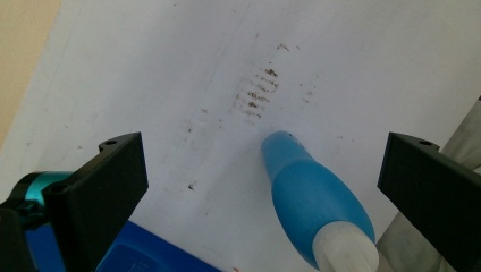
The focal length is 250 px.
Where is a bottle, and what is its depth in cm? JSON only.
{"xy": [322, 217], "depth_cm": 14.7}
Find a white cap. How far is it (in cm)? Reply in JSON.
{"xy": [345, 251], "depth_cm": 12.7}
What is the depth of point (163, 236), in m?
0.337
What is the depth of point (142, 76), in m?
0.306
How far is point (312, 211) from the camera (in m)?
0.150
